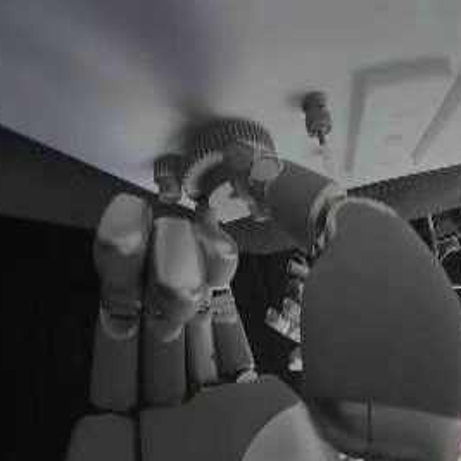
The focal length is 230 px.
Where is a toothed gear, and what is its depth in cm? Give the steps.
Pixel: (202, 171)
Edges: (181, 178), (260, 126)
Apparent span = sqrt((260 - 181)**2 + (178 - 126)**2) = 95 px
Real span ~ 5.1 cm
Distance = focal length * real span / apparent span = 230 * 5.1 / 95 = 12.3 cm
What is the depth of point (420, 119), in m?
0.121
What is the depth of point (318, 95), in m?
0.107
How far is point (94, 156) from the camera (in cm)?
11.7
